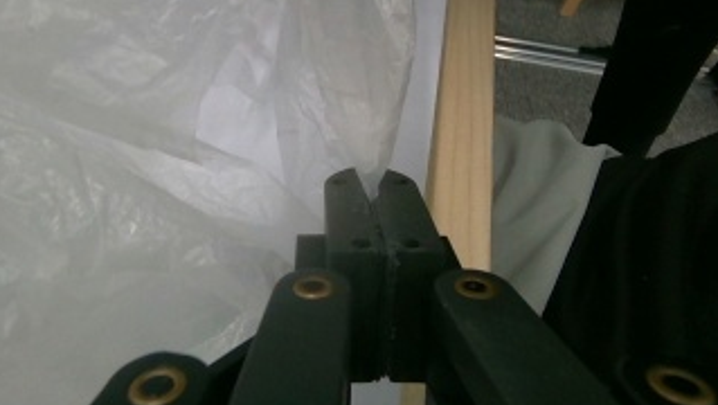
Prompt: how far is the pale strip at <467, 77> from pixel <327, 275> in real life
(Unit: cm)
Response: 15.7 centimetres

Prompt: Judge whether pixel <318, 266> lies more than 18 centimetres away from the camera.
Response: no

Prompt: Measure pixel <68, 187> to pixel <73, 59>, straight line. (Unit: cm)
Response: 6.5 centimetres

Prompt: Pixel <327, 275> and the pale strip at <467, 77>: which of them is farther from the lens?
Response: the pale strip at <467, 77>

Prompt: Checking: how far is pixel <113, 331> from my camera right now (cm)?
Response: 16.0 centimetres

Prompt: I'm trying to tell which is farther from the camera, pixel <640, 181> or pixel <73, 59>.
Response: pixel <640, 181>

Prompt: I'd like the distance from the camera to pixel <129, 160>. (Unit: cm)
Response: 18.3 centimetres

